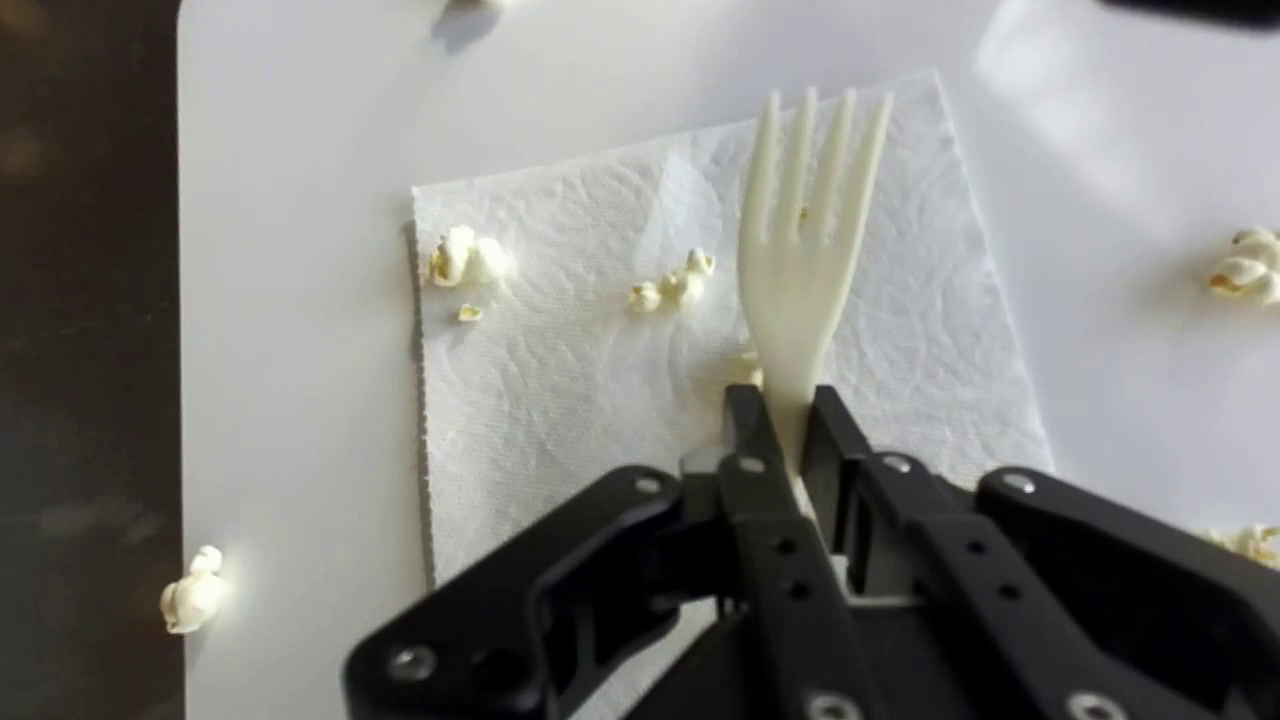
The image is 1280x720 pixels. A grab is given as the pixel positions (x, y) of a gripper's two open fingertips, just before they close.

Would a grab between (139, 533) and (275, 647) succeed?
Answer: Yes

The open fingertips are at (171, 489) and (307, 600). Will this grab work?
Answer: No

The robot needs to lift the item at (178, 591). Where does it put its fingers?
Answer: [[168, 550], [244, 631]]

